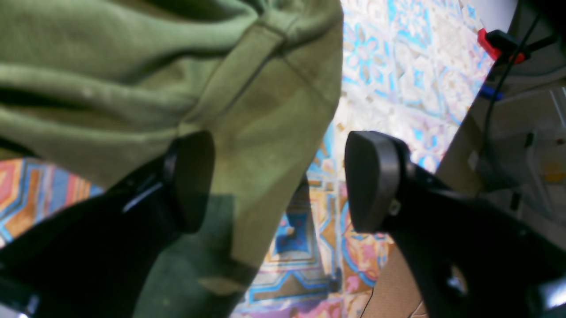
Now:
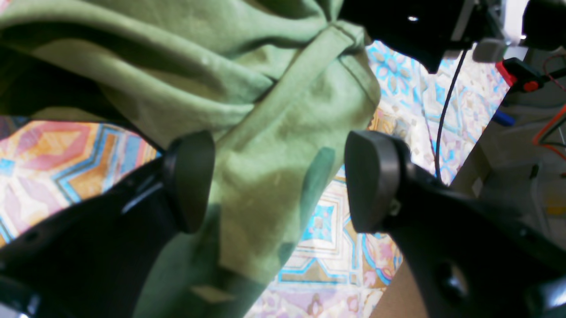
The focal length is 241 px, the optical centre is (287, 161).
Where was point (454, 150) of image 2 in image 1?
[437, 135]
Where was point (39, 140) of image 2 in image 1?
out of view
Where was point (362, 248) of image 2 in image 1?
[342, 253]
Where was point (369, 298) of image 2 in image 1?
[353, 304]
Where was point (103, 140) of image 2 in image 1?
[27, 177]
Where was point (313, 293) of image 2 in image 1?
[290, 308]
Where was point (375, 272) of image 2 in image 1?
[358, 276]
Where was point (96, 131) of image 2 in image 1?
[20, 168]
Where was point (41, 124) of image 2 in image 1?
out of view
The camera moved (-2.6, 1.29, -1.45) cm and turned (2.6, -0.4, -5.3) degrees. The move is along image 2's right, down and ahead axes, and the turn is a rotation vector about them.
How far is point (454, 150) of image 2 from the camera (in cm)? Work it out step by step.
Match in image 1: (437, 135)
Lens distortion: small
Without the rotation = (437, 135) rotated by (-2.6, 0.4, 5.3) degrees = (440, 160)
Shift in x = 440 - 454 = -14 px
Pixels from centre = 440 - 287 = 153 px
Depth = (focal length * move right - pixels from centre * move ahead) / shift = (241 * (-2.6) - 153 * (-1.45)) / (-14) = (-626.6 - (-221.85)) / (-14) = -404.75 / (-14) = 28.9 cm
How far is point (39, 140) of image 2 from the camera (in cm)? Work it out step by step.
Match in image 1: out of view, so can't triangulate
Depth by eye: about 11.6 cm
